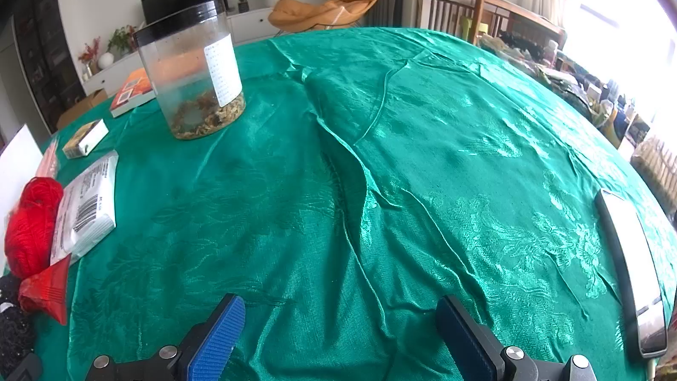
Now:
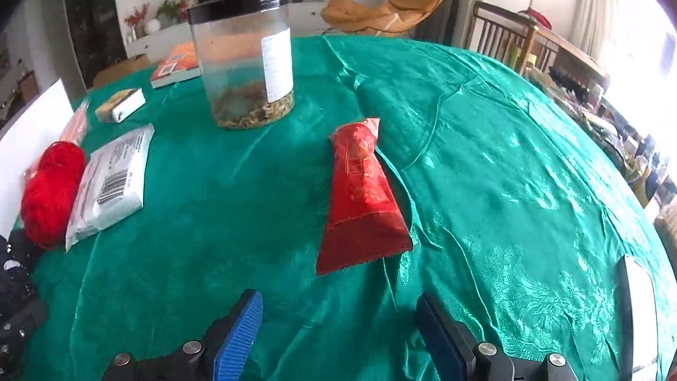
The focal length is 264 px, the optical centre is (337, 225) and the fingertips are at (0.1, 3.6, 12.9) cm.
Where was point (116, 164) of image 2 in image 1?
[86, 193]
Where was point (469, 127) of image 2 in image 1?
[418, 95]
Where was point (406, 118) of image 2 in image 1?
[354, 97]
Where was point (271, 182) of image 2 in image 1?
[230, 178]
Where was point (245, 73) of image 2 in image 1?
[196, 85]
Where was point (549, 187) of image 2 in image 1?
[508, 137]
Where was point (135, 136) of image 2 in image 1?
[101, 164]
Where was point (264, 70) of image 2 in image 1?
[211, 77]
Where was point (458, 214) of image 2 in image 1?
[415, 174]
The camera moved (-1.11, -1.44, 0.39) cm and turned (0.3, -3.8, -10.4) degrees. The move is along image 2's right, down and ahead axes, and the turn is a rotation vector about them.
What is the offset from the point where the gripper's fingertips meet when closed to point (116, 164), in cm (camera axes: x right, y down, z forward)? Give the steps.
Match in image 1: (86, 193)
Lens distortion: too large to triangulate
Depth by eye ≈ 15.4 cm
Right of the camera ≈ -18.1 cm
Down from the camera ≈ -4.9 cm
From the fingertips = (right, down, depth) - fingertips = (-18.1, -4.9, 15.4) - (0.1, 3.6, 12.9) = (-18.2, -8.5, 2.5) cm
If I closed now, would that point be between the fingertips? no
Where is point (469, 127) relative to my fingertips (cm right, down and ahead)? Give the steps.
Match in image 1: (418, 95)
Lens distortion: large, but it has little effect on this depth
Without the rotation = (418, 95) rotated by (-0.3, 3.8, 10.4) degrees = (460, 112)
Shift in y = 112 - 127 = -15 px
Pixels from centre = 112 - 225 = -113 px
Depth = (focal length · move down - pixels from centre · move ahead) / shift = (264 · (-1.44) - (-113) · 0.39) / (-15) = (-380.16 - (-44.07)) / (-15) = -336.09 / (-15) = 22.4 cm
Right of the camera ≈ 13.1 cm
Down from the camera ≈ -9.7 cm
From the fingertips = (right, down, depth) - fingertips = (13.1, -9.7, 22.4) - (0.1, 3.6, 12.9) = (13.0, -13.3, 9.5) cm
If I closed now, would that point be between the fingertips? no
